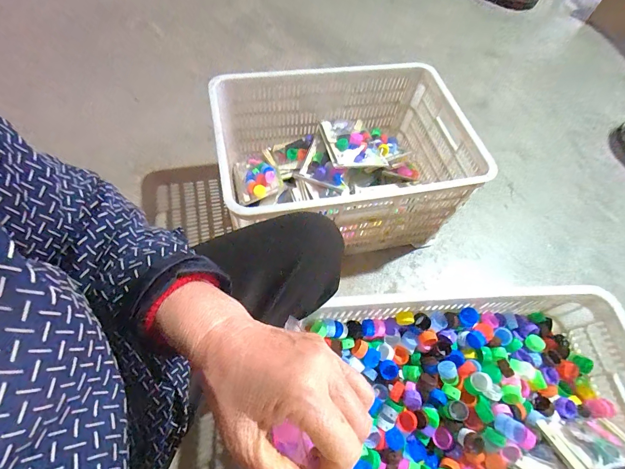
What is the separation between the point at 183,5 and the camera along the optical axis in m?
1.252

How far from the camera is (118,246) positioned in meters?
0.271

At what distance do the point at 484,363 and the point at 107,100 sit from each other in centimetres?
132.7

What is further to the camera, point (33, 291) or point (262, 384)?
point (262, 384)

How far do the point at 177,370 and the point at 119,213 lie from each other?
0.176m

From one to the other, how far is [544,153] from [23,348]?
1.421 m

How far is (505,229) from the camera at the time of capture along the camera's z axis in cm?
103.3

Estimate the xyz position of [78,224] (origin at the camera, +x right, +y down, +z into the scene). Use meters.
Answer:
(-0.201, -0.009, 0.286)

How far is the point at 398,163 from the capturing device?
36.33 inches

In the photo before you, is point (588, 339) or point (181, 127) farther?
point (181, 127)

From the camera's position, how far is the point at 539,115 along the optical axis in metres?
1.265

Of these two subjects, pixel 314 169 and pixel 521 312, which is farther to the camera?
pixel 314 169

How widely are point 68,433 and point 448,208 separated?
0.806 metres

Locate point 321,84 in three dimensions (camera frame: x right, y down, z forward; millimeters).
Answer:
(25, -401, 890)

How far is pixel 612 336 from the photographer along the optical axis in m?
0.611

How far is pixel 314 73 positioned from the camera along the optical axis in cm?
85.7

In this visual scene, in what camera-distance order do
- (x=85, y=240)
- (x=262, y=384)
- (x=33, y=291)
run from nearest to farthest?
(x=33, y=291), (x=262, y=384), (x=85, y=240)

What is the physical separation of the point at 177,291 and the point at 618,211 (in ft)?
4.568

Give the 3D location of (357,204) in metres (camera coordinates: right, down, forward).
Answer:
(0.097, -0.064, 0.713)

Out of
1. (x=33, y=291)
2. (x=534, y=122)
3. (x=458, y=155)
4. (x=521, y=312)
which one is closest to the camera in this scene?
(x=33, y=291)

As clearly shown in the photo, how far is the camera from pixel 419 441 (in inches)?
23.63

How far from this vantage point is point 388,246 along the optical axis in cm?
95.0

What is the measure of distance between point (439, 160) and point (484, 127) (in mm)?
480
